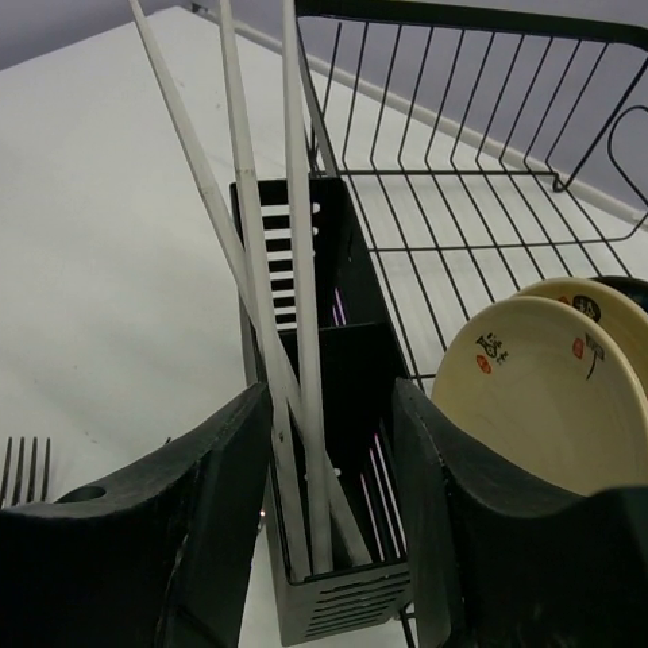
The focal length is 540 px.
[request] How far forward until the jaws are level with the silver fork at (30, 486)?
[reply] Approximately 3.4 cm.
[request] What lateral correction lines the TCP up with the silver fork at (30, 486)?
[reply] 16.2 cm left.
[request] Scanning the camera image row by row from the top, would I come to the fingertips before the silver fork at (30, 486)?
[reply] Yes.
